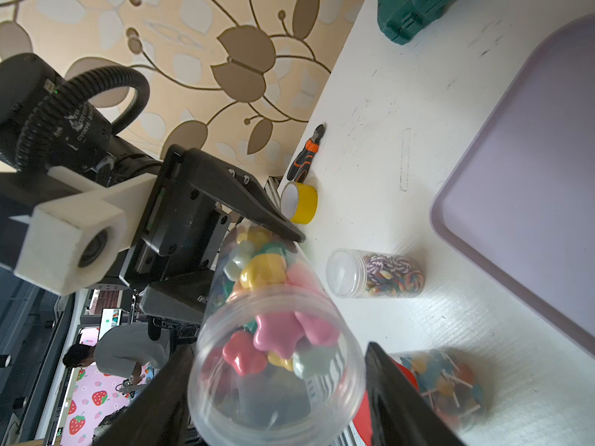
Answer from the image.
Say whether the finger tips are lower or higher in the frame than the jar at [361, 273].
lower
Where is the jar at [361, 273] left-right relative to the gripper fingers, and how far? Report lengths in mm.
right 96 millimeters
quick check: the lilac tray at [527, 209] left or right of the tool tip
right
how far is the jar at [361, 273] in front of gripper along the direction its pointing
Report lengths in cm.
about 15.7 centimeters
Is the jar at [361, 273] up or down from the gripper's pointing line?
down
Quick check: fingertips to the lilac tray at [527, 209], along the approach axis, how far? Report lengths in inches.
about 6.1 inches
